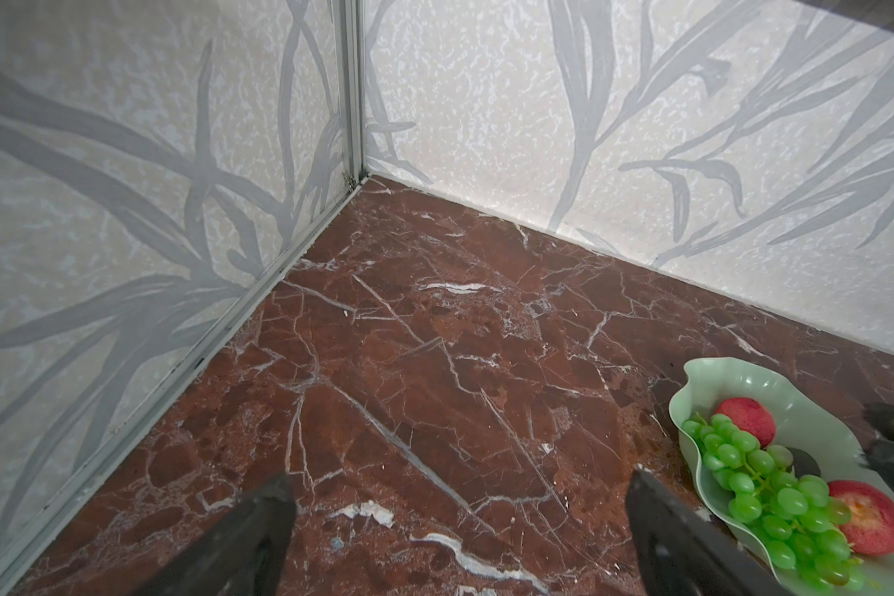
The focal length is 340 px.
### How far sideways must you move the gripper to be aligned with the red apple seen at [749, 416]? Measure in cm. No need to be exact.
Should be 33 cm right.

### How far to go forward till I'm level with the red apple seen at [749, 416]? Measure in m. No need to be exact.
Estimated 0.22 m.

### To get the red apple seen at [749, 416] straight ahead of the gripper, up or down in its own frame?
Move down.

